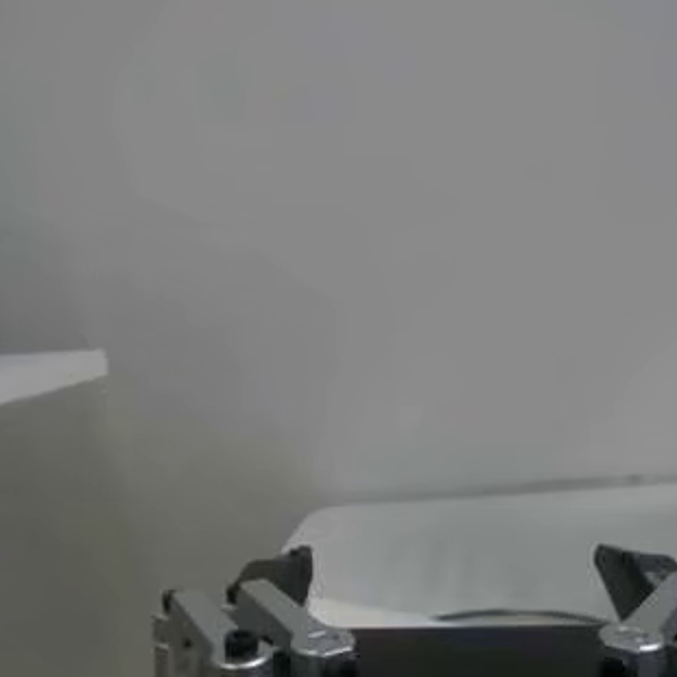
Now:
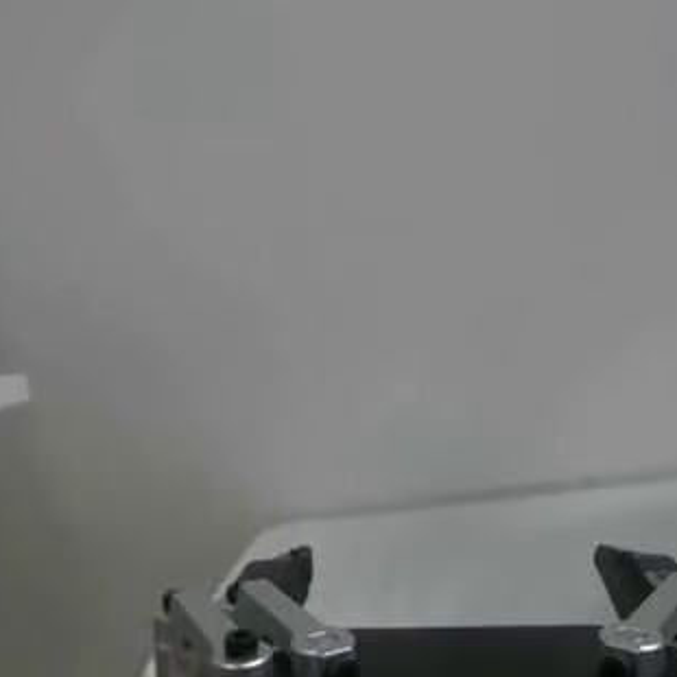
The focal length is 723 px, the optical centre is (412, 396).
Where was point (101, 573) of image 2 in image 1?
[158, 545]
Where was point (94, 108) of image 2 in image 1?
[171, 100]
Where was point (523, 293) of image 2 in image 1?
[577, 291]
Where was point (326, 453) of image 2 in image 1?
[378, 439]
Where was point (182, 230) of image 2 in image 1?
[249, 220]
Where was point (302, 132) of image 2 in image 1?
[368, 128]
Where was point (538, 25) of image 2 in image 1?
[604, 28]
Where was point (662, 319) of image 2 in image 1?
out of view
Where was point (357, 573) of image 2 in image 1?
[405, 555]
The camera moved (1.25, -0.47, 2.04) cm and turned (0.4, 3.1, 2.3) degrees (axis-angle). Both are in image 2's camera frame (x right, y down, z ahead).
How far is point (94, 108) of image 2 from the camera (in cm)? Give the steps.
In image 1: (171, 100)
Lens distortion: small
Without the rotation = (171, 100) rotated by (-0.4, -3.1, -2.3) degrees = (116, 111)
Parallax in x = 116 - 94 = 22 px
Pixels from centre = 116 - 412 = -296 px
Depth = (focal length · move right - pixels from centre · move ahead) / parallax = (723 · 1.25 - (-296) · 2.04) / 22 = (903.75 - (-603.84)) / 22 = 1507.59 / 22 = 68.5 cm
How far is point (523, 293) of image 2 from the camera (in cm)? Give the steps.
In image 1: (577, 291)
Lens distortion: small
Without the rotation = (577, 291) rotated by (-0.4, -3.1, -2.3) degrees = (532, 292)
Parallax in x = 532 - 523 = 9 px, too small to triangulate
Depth ≈ 66.6 cm
